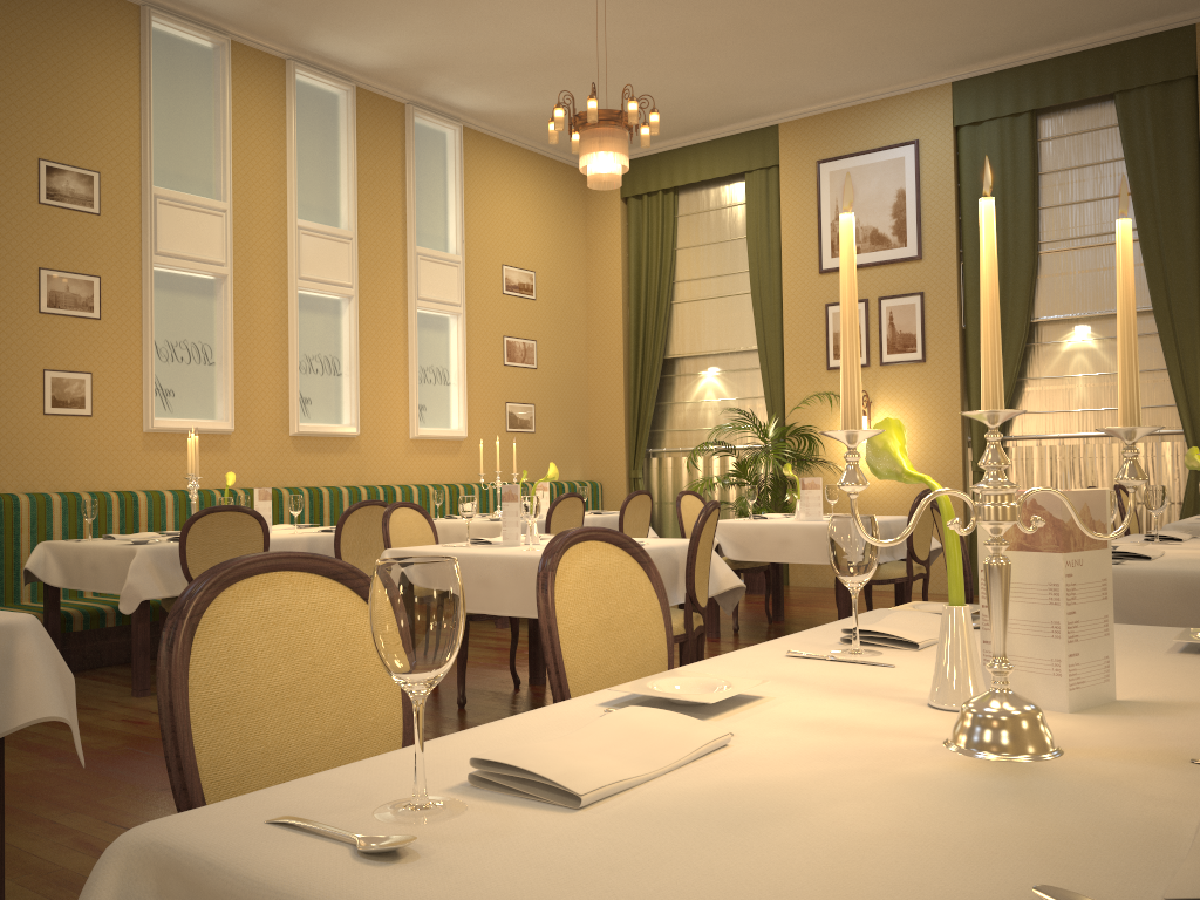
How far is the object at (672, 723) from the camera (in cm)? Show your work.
Endpoints: (599, 721), (729, 733)
Physical span ≈ 15.7 cm
Span in pixels = √((729 - 599)² + (733 - 721)²) = 131 px
Focal length ≈ 1040 px
Depth = focal length × physical span / span in pixels = 1040 × 15.7 / 131 = 124.6 cm
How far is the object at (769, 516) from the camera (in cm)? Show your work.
Endpoints: (752, 517), (791, 515)
Physical span ≈ 26.2 cm
Span in pixels = √((791 - 752)² + (517 - 515)²) = 39 px
Depth = focal length × physical span / span in pixels = 1040 × 26.2 / 39 = 698.7 cm
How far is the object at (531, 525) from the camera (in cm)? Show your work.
Endpoints: (529, 496), (528, 547)
Physical span ≈ 21.8 cm
Span in pixels = √((529 - 528)² + (547 - 496)²) = 51 px
Depth = focal length × physical span / span in pixels = 1040 × 21.8 / 51 = 444.5 cm
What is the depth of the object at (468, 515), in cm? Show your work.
Endpoints: (467, 494), (467, 544)
Physical span ≈ 22.6 cm
Span in pixels = 544 - 494 = 50 px
Depth = focal length × physical span / span in pixels = 1040 × 22.6 / 50 = 470.1 cm
